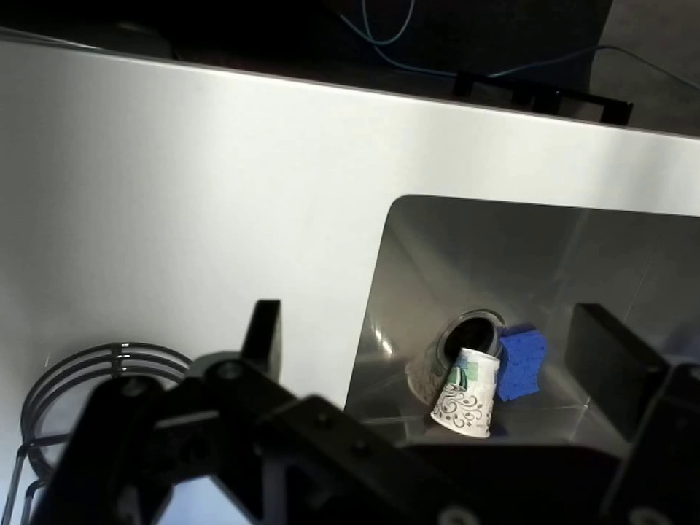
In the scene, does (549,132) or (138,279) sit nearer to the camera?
(138,279)

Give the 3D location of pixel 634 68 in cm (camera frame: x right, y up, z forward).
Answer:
(92.0, 63.0, 179.3)

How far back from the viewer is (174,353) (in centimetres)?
46.8

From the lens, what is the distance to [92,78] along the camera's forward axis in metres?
0.35

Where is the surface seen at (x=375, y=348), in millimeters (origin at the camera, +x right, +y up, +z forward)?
(35, -124, 769)

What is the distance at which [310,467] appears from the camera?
0.276ft

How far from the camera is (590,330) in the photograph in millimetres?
150

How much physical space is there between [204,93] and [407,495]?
36.1cm

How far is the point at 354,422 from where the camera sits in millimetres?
92

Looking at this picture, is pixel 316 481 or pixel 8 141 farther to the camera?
pixel 8 141

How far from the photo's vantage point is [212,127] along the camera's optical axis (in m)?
0.39

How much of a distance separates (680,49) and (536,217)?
158.0cm

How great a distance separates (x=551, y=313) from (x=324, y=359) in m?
0.39

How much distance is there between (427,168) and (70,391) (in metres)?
0.36

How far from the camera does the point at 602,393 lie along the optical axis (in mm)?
144

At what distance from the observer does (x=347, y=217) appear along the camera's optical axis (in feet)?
1.53

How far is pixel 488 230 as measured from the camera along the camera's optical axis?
662 millimetres

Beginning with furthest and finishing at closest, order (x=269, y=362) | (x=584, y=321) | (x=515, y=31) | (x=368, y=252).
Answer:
(x=515, y=31) > (x=368, y=252) > (x=584, y=321) > (x=269, y=362)

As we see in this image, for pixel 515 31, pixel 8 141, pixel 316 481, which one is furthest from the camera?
pixel 515 31

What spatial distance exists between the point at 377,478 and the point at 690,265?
0.79 meters

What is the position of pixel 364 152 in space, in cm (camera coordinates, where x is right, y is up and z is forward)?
(1.1, 9.1, 44.4)

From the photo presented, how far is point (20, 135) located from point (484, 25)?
1.48m

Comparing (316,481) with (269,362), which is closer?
(316,481)
